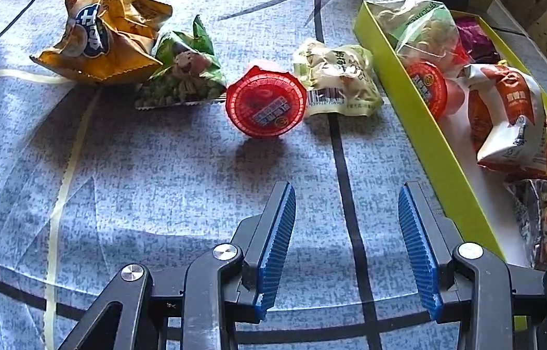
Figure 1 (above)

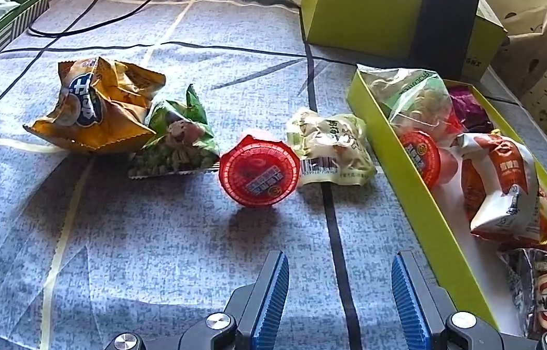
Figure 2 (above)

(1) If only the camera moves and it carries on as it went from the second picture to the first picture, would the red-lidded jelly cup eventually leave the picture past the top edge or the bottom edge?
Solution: The top edge.
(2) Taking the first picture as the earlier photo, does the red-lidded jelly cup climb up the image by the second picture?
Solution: No.
